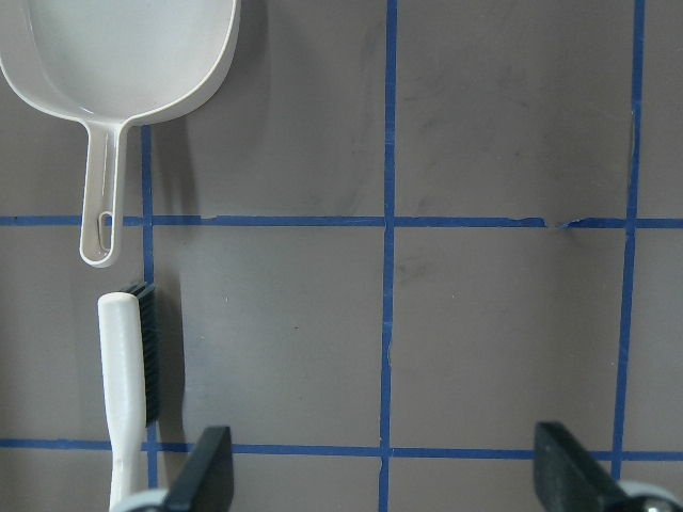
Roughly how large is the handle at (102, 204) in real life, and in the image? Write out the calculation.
Real size ≈ 12.4 cm
Opposite edges: (100, 267), (106, 124)
Size in the image = √((106 - 100)² + (267 - 124)²) = 143 px
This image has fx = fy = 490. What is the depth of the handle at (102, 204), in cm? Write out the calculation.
Depth = focal length · real size / size in the image = 490 · 12.4 / 143 = 42.5 cm
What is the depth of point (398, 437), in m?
0.51
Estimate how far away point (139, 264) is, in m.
0.50
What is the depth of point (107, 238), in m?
0.49
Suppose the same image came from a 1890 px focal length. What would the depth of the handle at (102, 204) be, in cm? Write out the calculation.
Depth = focal length · real size / size in the image = 1890 · 12.4 / 143 = 163.9 cm
